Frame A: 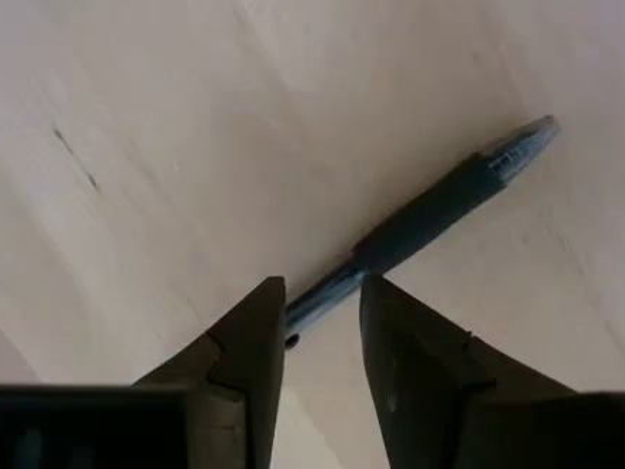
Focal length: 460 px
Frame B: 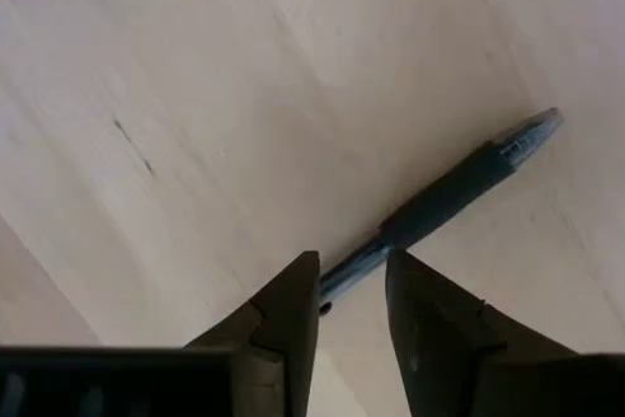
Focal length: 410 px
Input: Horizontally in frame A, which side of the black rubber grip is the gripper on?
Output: left
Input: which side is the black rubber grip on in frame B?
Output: right
